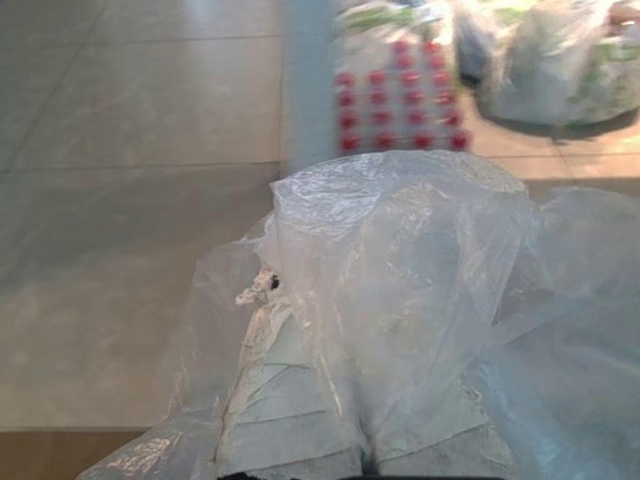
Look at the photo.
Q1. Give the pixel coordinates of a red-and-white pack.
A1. (399, 93)

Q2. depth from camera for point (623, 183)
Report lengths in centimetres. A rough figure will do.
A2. 118 centimetres

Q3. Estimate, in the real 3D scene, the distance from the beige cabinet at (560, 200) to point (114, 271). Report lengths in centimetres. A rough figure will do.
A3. I can't answer that: there isn't a beige cabinet in the photo.

